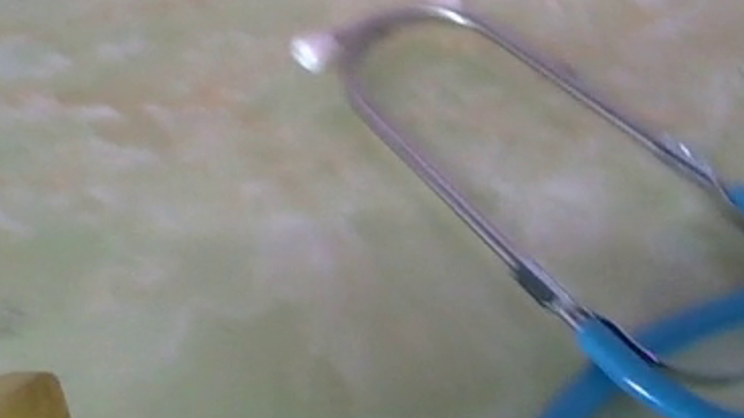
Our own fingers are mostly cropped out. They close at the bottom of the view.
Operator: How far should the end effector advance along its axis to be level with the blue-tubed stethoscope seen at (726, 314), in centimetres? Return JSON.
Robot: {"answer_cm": 9.0}
